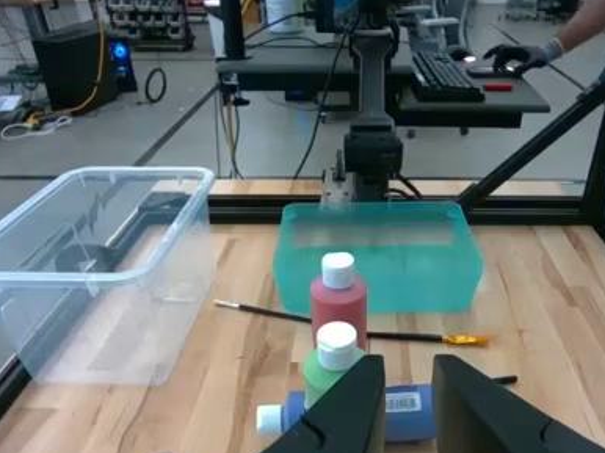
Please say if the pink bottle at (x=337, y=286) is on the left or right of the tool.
left

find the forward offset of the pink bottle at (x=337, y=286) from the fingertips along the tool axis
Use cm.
30.1

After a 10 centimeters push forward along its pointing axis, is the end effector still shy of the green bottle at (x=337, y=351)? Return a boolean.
True

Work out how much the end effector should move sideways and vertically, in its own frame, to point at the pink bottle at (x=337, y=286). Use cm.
3.4 left / 8.9 down

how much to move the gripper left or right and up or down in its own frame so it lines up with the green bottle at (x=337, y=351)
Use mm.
29 left / 99 down

